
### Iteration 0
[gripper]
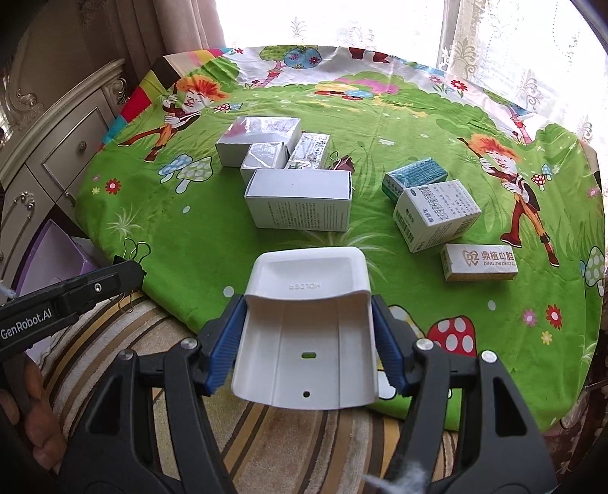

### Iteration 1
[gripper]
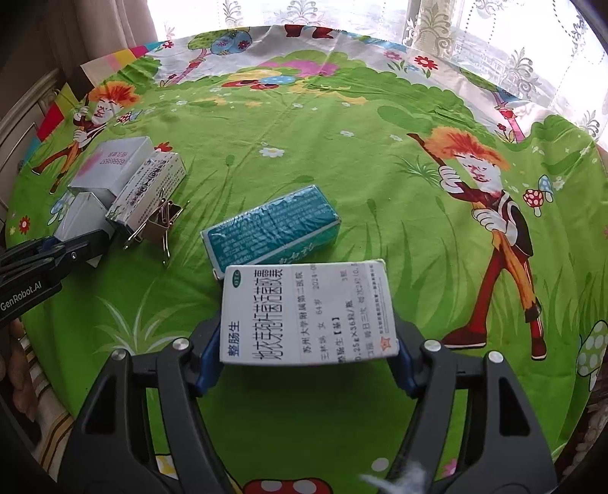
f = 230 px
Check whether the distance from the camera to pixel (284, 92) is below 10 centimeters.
No.
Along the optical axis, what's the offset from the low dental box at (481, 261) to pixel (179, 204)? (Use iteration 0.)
It's 7.7 centimeters farther away.
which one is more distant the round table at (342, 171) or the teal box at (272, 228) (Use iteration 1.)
The round table is further.
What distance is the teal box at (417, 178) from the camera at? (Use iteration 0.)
It's roughly 19.8 centimeters from the lens.
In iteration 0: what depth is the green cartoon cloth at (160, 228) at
Somewhere near 21.9 centimeters.
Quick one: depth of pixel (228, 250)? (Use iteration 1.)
Depth: 10.8 centimeters.
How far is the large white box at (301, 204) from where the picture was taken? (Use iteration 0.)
Its depth is about 18.0 centimeters.
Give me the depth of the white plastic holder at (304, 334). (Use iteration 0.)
Looks like 10.1 centimeters.
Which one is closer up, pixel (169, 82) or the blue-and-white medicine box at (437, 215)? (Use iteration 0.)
The blue-and-white medicine box at (437, 215).
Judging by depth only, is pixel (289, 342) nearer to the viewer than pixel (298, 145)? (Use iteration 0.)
Yes.
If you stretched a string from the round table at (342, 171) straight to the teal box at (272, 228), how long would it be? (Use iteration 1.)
Roughly 9.1 centimeters in a straight line.
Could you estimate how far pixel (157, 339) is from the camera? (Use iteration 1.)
Estimated at 10.9 centimeters.
